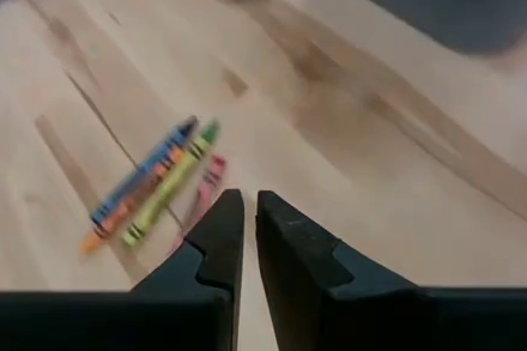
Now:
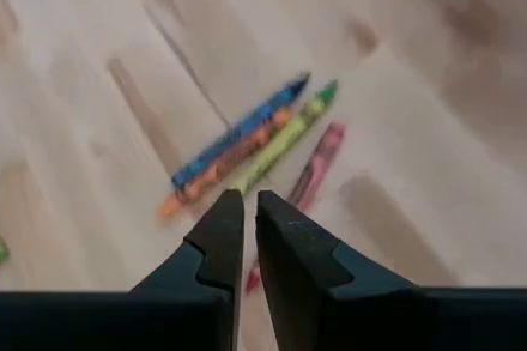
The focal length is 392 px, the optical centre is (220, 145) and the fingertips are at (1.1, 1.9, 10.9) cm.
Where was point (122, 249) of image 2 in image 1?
[51, 285]
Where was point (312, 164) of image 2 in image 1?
[202, 192]
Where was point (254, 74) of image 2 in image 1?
[154, 120]
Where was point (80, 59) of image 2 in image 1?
[14, 120]
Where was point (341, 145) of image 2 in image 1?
[224, 173]
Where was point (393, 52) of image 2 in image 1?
[258, 94]
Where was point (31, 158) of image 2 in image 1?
out of view
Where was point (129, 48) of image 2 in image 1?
[54, 107]
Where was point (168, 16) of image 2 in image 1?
[84, 77]
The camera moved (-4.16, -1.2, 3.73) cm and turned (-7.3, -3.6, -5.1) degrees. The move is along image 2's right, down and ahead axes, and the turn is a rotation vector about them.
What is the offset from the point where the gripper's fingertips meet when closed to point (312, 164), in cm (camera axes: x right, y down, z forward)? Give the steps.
Same point in image 1: (202, 192)
Lens distortion: small
Without the rotation = (202, 192) rotated by (7.3, 3.6, 5.1) degrees = (225, 141)
Disparity in x = 225 − 312 = -87 px
Pixels from centre = 225 − 220 = 5 px
Depth = (focal length × move right − pixels from centre × move ahead) ÷ disparity = (392 × (-4.16) − 5 × 3.73) ÷ (-87) = (-1630.72 − 18.65) ÷ (-87) = -1649.37 ÷ (-87) = 19.0 cm
Right of the camera = (x − centre x) × depth ÷ focal length = (312 − 220) × 19.0 ÷ 392 = 4.5 cm
Down from the camera = (y − centre y) × depth ÷ focal length = (164 − 145) × 19.0 ÷ 392 = 0.9 cm
From the fingertips = (right, down, depth) − fingertips = (4.5, 0.9, 19.0) − (1.1, 1.9, 10.9) = (3.4, -1.0, 8.1) cm
Would closing now pinch that exact spot? no
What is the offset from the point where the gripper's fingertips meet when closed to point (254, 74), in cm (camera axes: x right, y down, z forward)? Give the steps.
Same point in image 1: (154, 120)
Lens distortion: small
Without the rotation = (154, 120) rotated by (7.3, 3.6, 5.1) degrees = (183, 65)
Disparity in x = 183 − 254 = -71 px
Pixels from centre = 183 − 220 = -37 px
Depth = (focal length × move right − pixels from centre × move ahead) ÷ disparity = (392 × (-4.16) − (-37) × 3.73) ÷ (-71) = (-1630.72 − (-138.01)) ÷ (-71) = -1492.71 ÷ (-71) = 21.0 cm
Right of the camera = (x − centre x) × depth ÷ focal length = (254 − 220) × 21.0 ÷ 392 = 1.8 cm
Down from the camera = (y − centre y) × depth ÷ focal length = (74 − 145) × 21.0 ÷ 392 = -3.8 cm
From the fingertips = (right, down, depth) − fingertips = (1.8, -3.8, 21.0) − (1.1, 1.9, 10.9) = (0.7, -5.7, 10.1) cm
Would closing now pinch that exact spot? no
